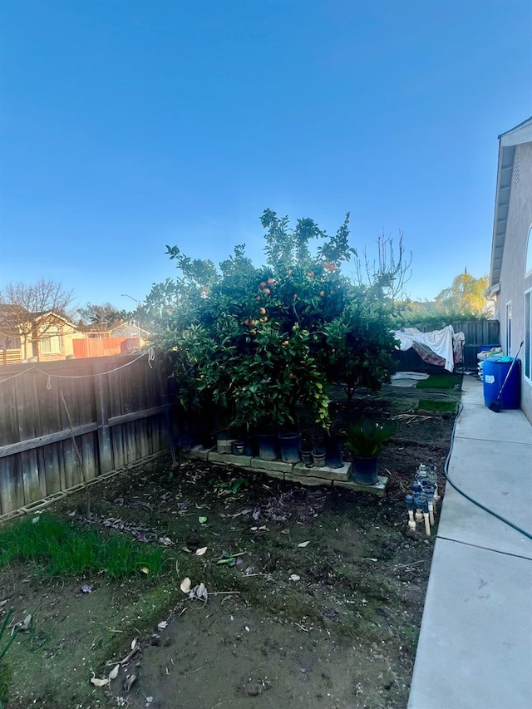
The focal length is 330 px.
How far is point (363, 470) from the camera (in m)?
3.348
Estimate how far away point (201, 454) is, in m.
4.422
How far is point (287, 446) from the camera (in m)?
3.807
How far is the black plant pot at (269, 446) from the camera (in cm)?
390.6
